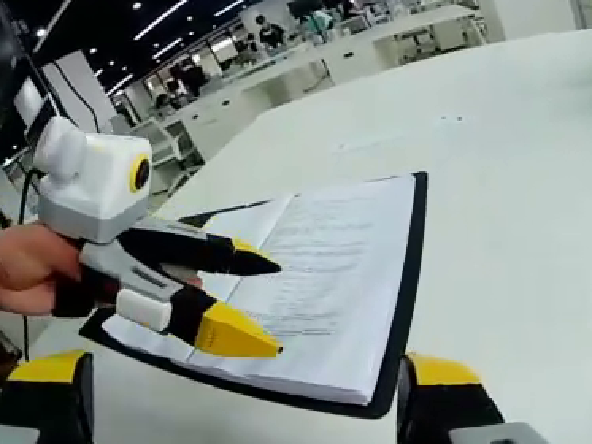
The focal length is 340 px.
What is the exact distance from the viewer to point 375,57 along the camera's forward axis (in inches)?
84.14

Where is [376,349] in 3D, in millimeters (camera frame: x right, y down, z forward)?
(63, 94, 233)

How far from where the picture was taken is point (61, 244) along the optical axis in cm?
17.9

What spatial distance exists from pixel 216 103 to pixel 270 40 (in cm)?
317.8

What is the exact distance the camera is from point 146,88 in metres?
4.829

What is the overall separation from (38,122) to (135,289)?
27.12 inches

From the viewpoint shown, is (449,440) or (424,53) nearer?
(449,440)

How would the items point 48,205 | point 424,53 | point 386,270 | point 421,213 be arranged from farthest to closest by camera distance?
point 424,53 > point 421,213 > point 386,270 > point 48,205

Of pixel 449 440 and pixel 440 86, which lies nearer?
pixel 449 440

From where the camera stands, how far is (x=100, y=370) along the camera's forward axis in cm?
33.9

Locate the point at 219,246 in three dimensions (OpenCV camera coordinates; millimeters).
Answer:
(-61, 20, 265)

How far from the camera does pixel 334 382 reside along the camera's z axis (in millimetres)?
218

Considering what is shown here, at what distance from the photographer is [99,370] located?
341 millimetres

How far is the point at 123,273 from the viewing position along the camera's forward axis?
17.8cm

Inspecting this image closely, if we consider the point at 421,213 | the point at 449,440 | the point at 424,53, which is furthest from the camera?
the point at 424,53

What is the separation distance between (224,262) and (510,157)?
364mm

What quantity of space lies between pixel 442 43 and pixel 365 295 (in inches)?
197.39

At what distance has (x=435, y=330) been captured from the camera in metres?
0.233

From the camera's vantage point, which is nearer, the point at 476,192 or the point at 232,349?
the point at 232,349

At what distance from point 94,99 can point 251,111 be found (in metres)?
2.781

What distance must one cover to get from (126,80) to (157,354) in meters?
5.645

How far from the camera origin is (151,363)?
1.060 ft

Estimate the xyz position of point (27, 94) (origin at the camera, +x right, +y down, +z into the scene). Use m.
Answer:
(-3.734, -1.858, 3.379)
